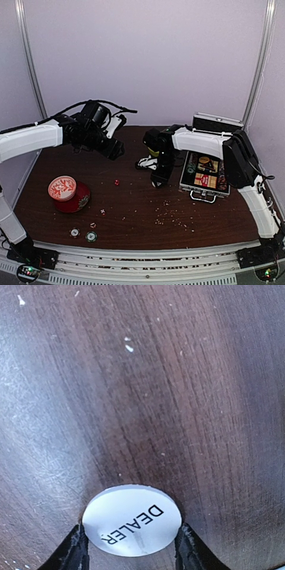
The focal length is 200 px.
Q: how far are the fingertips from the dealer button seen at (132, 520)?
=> Around 1.3 centimeters
